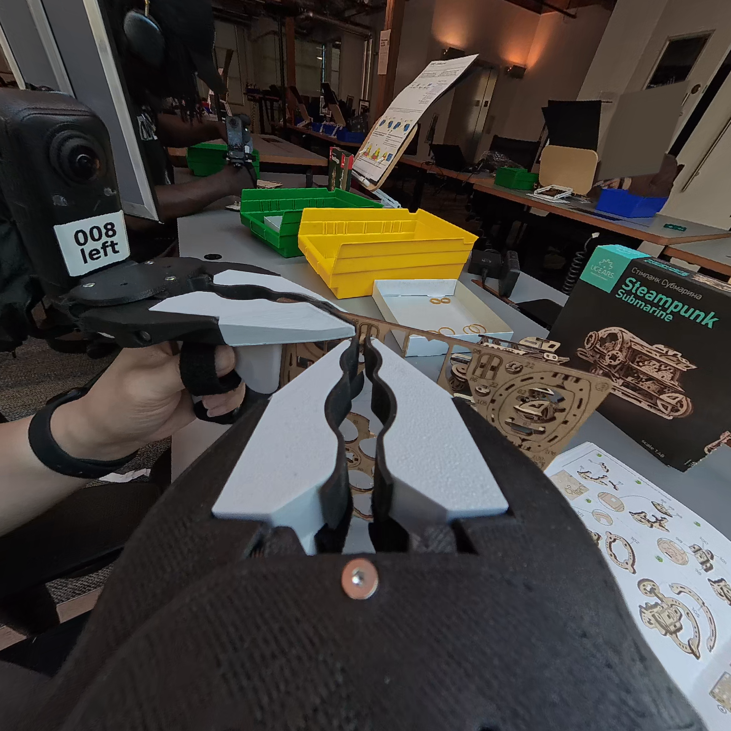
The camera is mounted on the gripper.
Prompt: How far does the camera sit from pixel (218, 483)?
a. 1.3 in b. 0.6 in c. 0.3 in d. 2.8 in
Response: d

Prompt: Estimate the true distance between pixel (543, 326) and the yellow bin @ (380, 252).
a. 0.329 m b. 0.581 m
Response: a

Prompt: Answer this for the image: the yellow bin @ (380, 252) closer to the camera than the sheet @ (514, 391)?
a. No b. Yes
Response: a

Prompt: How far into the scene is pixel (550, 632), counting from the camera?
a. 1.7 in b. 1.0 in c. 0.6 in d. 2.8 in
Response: a

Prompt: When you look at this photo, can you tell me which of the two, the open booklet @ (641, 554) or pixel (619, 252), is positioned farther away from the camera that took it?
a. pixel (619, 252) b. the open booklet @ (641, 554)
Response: a

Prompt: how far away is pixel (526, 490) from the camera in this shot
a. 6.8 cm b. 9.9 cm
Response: a

